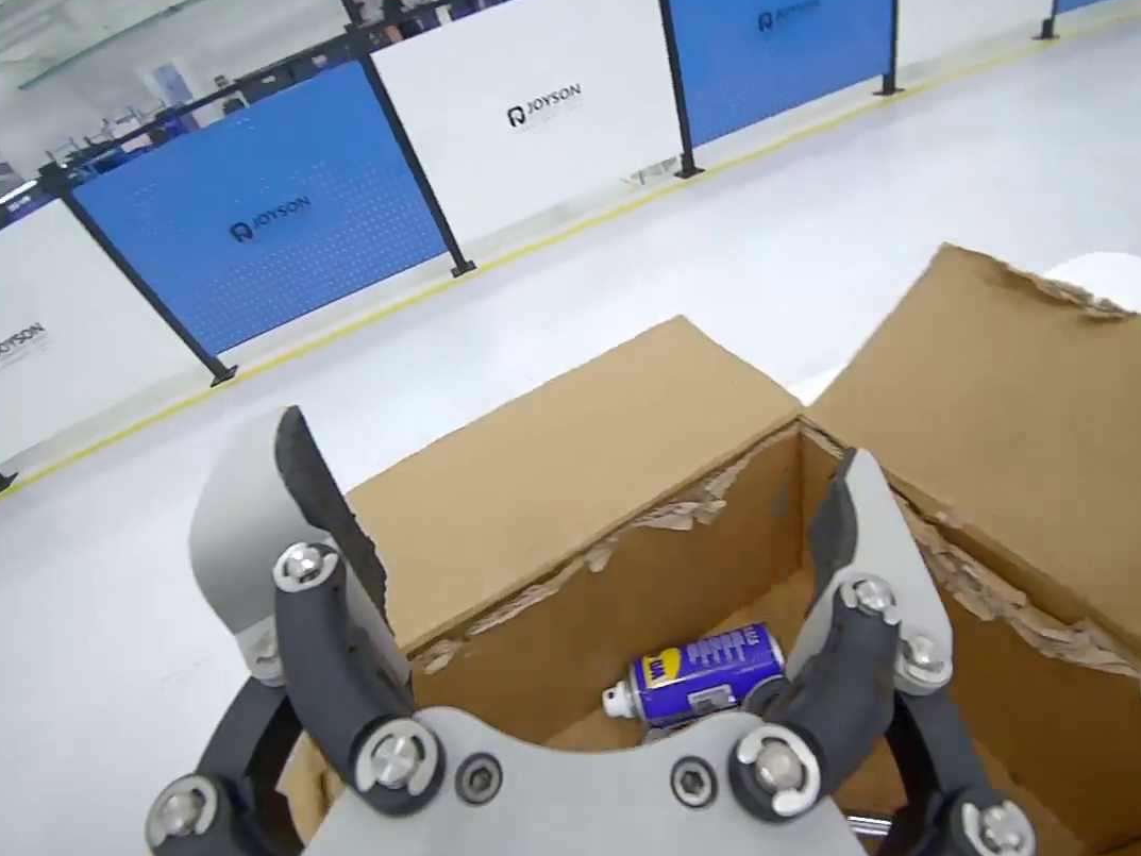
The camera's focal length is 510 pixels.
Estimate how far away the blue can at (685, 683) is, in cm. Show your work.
Real span ≈ 11.8 cm
Edge pixels: (603, 711), (781, 651)
Span in pixels = √((781 - 603)² + (711 - 651)²) = 188 px
Depth = focal length · real span / span in pixels = 510 · 11.8 / 188 = 32.0 cm
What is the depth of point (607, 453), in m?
0.300
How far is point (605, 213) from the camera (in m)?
2.925
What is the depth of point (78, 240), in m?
2.180
